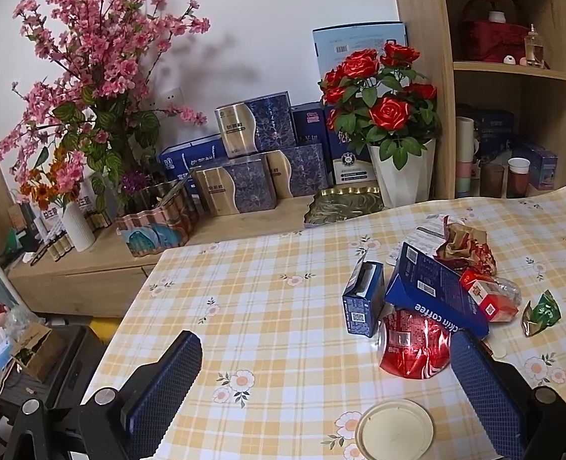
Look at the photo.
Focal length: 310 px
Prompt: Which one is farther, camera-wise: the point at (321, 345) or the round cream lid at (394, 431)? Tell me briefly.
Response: My answer is the point at (321, 345).

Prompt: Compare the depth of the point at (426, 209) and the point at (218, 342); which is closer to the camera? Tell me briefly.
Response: The point at (218, 342) is the nearer one.

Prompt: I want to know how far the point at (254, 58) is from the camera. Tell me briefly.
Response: 0.899 meters or so.

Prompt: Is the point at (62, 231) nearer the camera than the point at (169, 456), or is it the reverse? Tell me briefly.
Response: Pretty sure it's the point at (169, 456).

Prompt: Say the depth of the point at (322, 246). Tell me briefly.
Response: It's about 0.658 meters away.

